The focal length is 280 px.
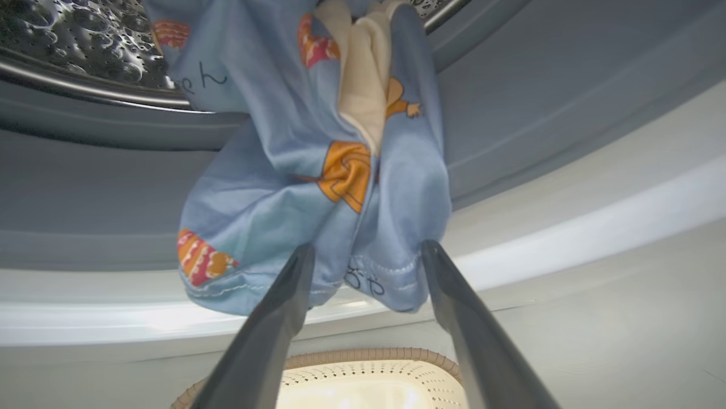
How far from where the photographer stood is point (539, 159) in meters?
0.097

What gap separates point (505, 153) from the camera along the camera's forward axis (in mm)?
96

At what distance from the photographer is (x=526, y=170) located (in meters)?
0.100

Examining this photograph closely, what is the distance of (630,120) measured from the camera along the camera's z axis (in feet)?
0.272
